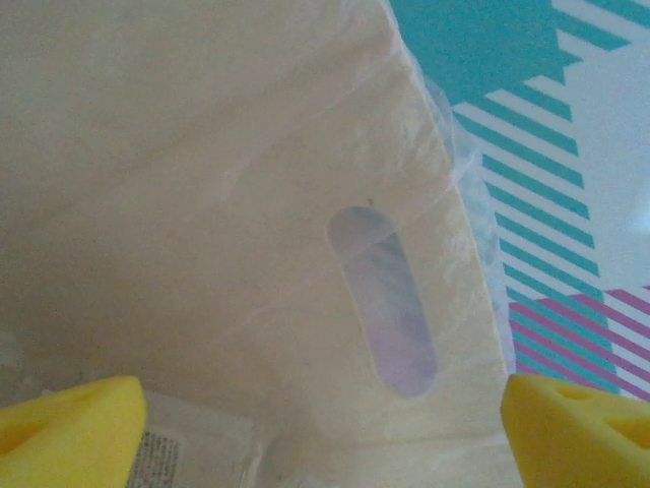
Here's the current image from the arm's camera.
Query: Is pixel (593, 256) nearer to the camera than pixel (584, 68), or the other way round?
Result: Pixel (584, 68).
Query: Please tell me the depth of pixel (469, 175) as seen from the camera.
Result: About 15.3 centimeters.
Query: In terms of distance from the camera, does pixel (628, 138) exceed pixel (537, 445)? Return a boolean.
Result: True
